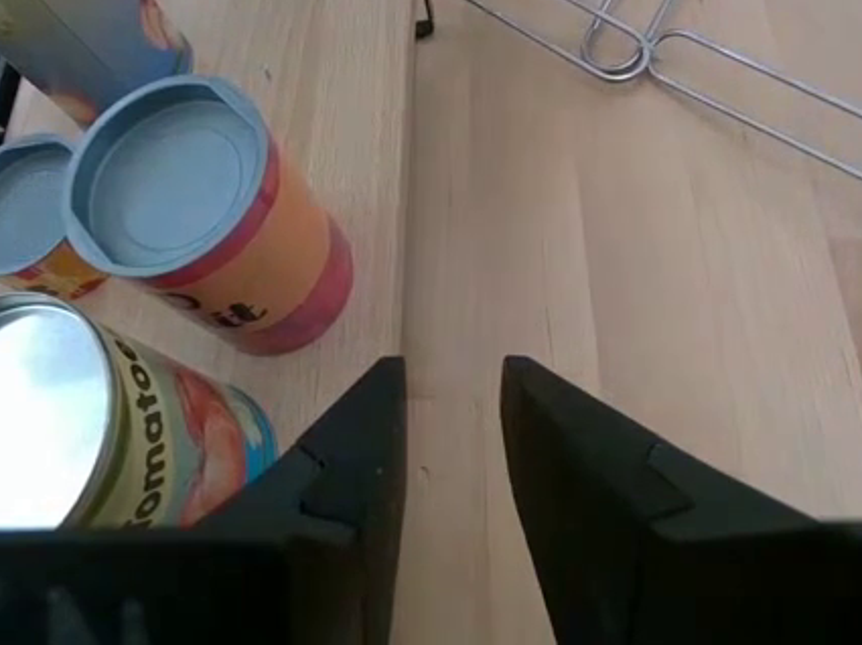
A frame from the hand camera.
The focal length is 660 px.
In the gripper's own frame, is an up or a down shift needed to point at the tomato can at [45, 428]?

down

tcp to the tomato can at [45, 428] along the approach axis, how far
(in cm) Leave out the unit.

3.1

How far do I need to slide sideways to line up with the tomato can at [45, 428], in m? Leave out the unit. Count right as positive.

-0.091

